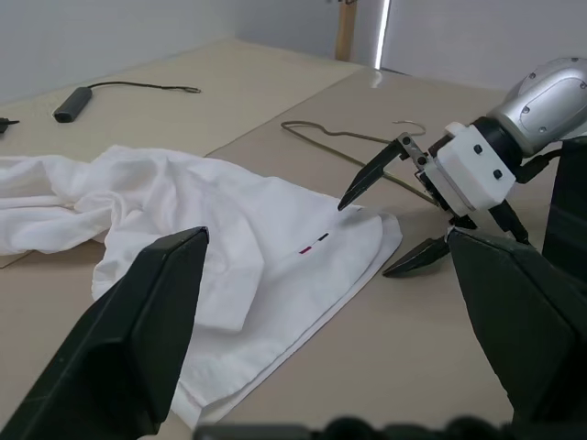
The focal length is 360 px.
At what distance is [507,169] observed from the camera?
0.910 feet

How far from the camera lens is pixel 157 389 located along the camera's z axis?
69 millimetres

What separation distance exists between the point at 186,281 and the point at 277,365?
0.603 feet

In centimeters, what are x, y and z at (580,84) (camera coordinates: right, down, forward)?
(20.3, -9.5, 25.3)

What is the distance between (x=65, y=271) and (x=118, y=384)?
11.97 inches

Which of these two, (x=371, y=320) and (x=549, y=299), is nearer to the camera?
(x=549, y=299)

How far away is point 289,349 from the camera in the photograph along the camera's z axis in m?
0.255

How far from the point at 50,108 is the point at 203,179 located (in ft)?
1.259

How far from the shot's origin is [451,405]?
0.225m

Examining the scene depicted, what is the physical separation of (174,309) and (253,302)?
21.8 centimetres

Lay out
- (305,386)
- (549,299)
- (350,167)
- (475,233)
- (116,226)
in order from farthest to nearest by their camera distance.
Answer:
(350,167)
(116,226)
(305,386)
(475,233)
(549,299)

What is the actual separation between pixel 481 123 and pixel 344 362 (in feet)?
0.700

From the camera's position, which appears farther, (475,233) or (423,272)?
(423,272)

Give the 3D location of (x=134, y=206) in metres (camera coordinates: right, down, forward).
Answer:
(-0.149, -0.013, 0.345)

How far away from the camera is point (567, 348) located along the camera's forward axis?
60 millimetres

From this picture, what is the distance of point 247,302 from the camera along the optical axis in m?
0.282

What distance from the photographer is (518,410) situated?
2.84 inches

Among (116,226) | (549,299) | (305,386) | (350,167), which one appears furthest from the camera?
(350,167)

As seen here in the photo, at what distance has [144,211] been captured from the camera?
342 millimetres

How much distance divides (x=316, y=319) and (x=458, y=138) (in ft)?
0.569

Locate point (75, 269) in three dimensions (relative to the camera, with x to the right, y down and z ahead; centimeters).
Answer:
(-19.0, 4.3, 31.8)

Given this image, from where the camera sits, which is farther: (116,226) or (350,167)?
(350,167)

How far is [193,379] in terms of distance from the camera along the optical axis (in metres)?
0.237
